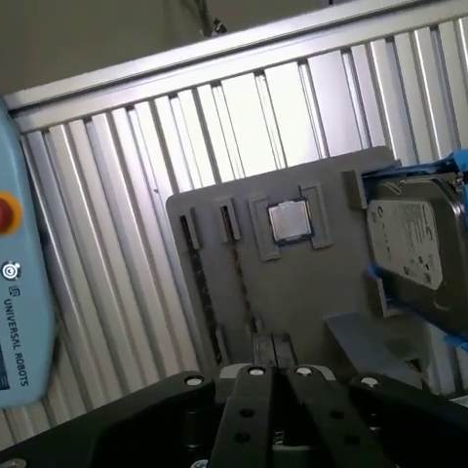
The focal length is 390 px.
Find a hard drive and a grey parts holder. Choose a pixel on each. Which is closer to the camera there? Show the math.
Hard drive: at (439, 267), depth ≈ 23.4 cm
Grey parts holder: at (272, 244), depth ≈ 34.0 cm
Compare the depths: 23.4 < 34.0
Answer: hard drive
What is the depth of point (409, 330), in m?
0.361
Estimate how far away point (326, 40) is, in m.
0.334
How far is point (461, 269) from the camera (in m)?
0.212
